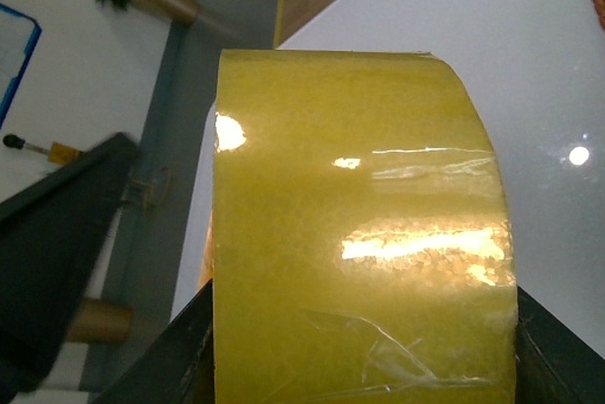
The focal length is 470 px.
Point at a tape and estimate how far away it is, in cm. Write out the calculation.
Location: (366, 267)
Edges: (213, 247), (512, 247)
Span in pixels = 512 - 213 = 299 px
Real span: about 4.8 cm
Distance = focal length * real span / span in pixels = 470 * 4.8 / 299 = 7.5 cm
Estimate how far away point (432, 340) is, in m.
0.073
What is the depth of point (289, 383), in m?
0.070
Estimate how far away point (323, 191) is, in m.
0.077
